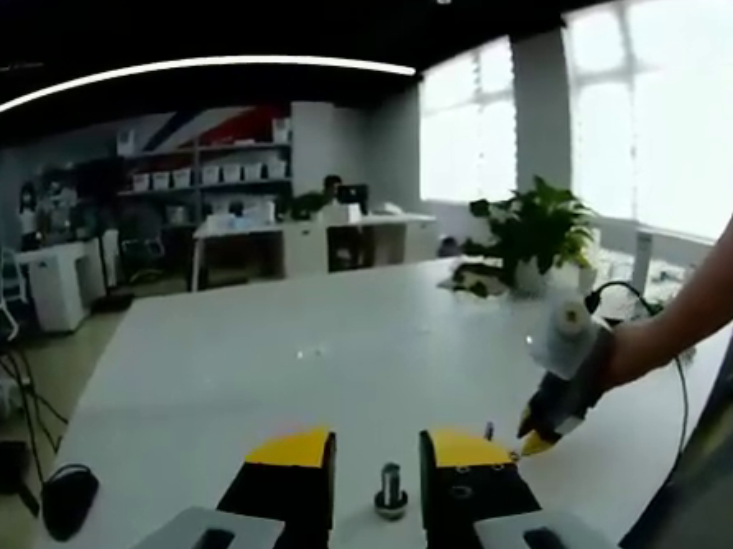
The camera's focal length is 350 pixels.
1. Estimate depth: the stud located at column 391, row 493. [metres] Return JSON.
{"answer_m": 0.293}
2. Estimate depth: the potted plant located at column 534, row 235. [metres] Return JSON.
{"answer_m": 0.940}
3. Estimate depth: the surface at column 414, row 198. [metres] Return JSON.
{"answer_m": 4.819}
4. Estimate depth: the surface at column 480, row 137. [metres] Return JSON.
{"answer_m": 3.491}
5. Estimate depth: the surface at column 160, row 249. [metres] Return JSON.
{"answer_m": 4.533}
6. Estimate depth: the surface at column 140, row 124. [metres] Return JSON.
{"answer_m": 4.497}
